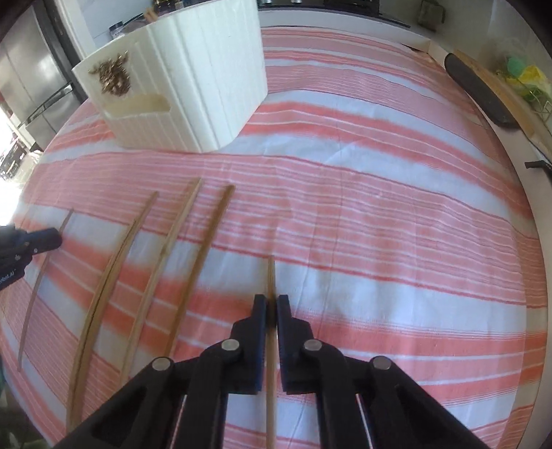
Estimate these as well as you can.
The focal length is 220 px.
[request] If I'm looking through this camera, how far away is pixel (439, 373) (millimetres)?
[reply] 90 mm.
[request] What's the z-distance of pixel (368, 293) from the camera (millimetres)?
[reply] 120 mm.
[request] Looking at this photo, what's the depth of pixel (266, 403) (millimetres)?
[reply] 95 mm.
[request] Is it the case that pixel (259, 352) lies farther from the camera than pixel (460, 264)? (Y/N)
[reply] N.
[request] So how far away from us is pixel (137, 341) in this picture (millimetres)?
[reply] 111 mm.
